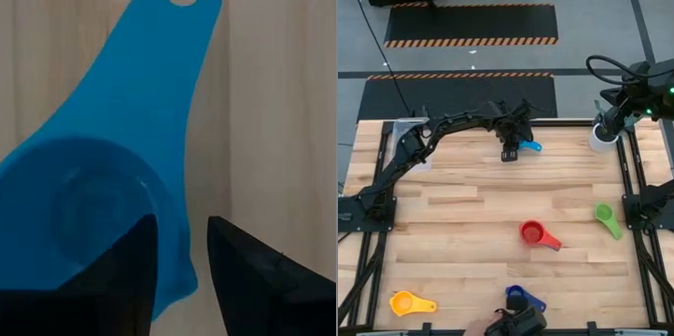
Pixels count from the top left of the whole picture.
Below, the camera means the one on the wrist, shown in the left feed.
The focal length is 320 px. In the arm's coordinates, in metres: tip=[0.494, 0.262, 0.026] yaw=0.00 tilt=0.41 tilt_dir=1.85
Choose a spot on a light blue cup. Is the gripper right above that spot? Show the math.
Light blue cup: at (76, 228)
Where the gripper would land: (191, 225)
Error right in the picture ≈ -0.047 m
Error up in the picture ≈ -0.001 m
Picture right, in the arm's axes = (cos(yaw), sin(yaw)) = (cos(0.00), sin(0.00)) = (1.000, 0.000)
Picture up, in the arm's axes = (-sin(yaw), cos(yaw)) = (0.000, 1.000)
Move = error right · picture right + error up · picture up = -0.047 · (1.000, 0.000) + (-0.001) · (0.000, 1.000) = (-0.047, -0.001) m
New position = tip + move = (0.494, 0.262) + (-0.047, -0.001) = (0.447, 0.261) m
Distance to move = √((-0.047)² + (-0.001)²) = 0.047 m
Lined up (within 0.02 m)? 0.047 ≥ 0.02, so no
